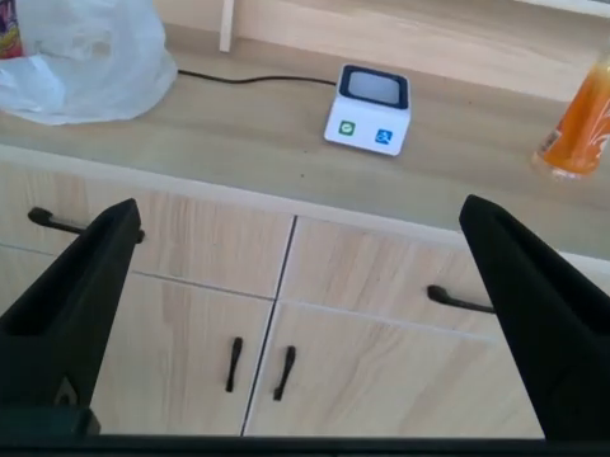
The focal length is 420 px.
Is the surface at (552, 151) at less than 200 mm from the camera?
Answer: No
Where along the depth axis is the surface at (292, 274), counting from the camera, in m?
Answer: 0.467 m
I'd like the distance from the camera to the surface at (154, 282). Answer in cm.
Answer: 49.3 cm
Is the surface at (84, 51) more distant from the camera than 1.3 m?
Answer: No
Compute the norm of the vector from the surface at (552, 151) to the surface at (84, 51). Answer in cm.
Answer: 66.1 cm
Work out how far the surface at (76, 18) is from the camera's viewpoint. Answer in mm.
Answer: 584 mm
